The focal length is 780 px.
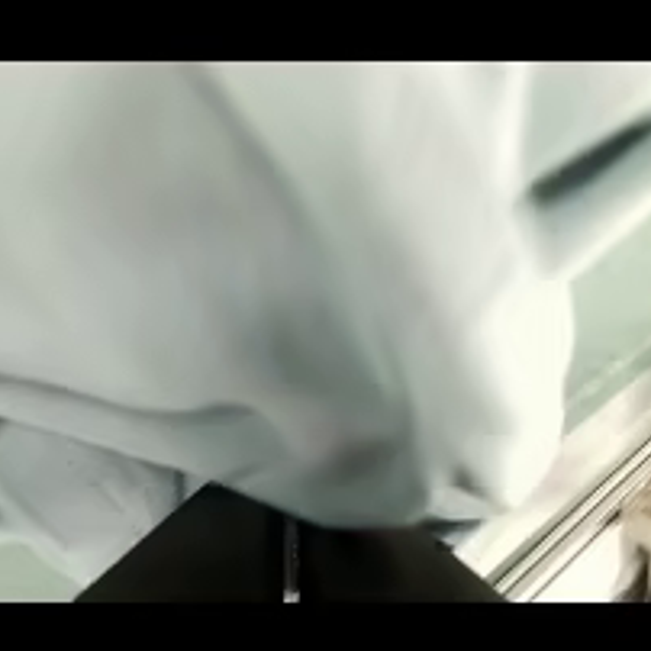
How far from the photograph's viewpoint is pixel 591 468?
0.443 meters

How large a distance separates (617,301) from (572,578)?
0.549 ft

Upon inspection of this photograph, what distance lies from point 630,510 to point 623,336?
4.94 inches

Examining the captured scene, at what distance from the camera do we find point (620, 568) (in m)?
0.501

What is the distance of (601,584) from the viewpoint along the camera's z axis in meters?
0.487

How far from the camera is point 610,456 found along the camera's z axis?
17.96 inches

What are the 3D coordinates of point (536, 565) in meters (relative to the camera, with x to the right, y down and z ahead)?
(0.115, 0.131, 0.424)

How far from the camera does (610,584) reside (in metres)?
0.497

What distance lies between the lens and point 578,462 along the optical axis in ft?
1.414

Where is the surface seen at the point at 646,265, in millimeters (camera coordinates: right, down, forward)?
(176, -33, 432)

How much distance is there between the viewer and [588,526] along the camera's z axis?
0.457 meters

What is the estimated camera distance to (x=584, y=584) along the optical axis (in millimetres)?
472

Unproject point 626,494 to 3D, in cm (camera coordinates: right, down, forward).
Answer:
(18.6, 10.5, 48.2)

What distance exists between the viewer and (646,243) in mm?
426
